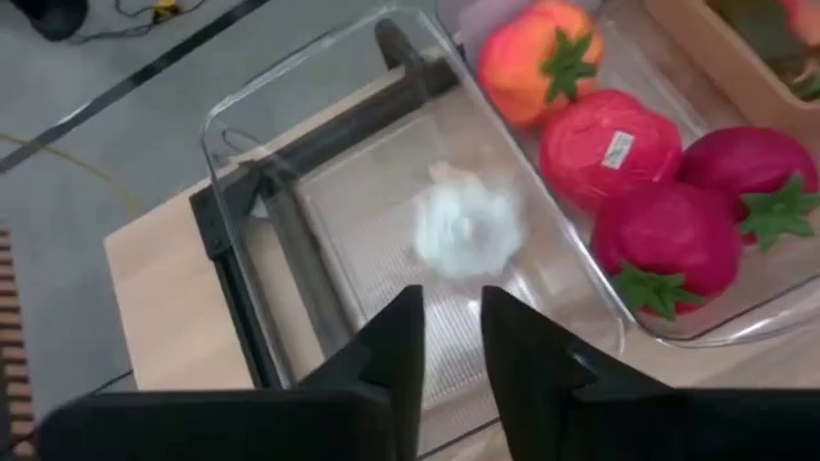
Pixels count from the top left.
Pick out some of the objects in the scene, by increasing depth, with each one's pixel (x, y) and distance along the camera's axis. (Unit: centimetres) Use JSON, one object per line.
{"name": "red round fruit", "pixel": [668, 250], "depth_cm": 19.0}
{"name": "red round fruit", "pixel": [765, 177], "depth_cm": 21.3}
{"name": "red round fruit", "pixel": [607, 144], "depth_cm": 23.7}
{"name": "orange persimmon", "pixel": [550, 56], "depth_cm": 25.3}
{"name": "brown plastic box", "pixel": [702, 33], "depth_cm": 27.0}
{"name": "white garlic bulb", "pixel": [464, 229], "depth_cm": 30.3}
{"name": "clear plastic bin", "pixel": [648, 87], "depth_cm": 30.6}
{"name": "black metal frame", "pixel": [272, 181], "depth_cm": 33.7}
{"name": "clear plastic bin", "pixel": [323, 164], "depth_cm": 35.0}

